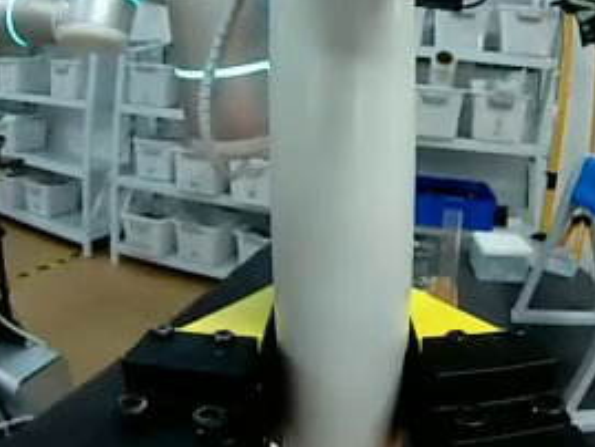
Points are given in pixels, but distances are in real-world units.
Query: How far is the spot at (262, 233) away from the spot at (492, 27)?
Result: 163.9 cm
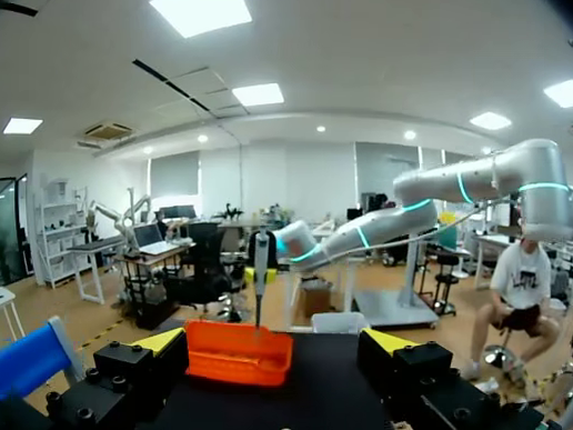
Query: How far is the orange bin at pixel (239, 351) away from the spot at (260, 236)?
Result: 35.8 cm
